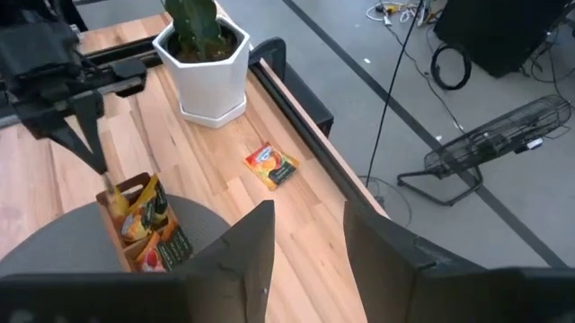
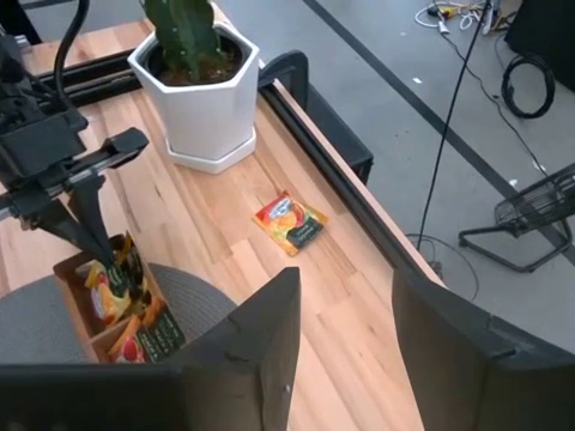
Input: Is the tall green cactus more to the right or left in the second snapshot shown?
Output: Left
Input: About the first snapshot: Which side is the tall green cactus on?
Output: Left
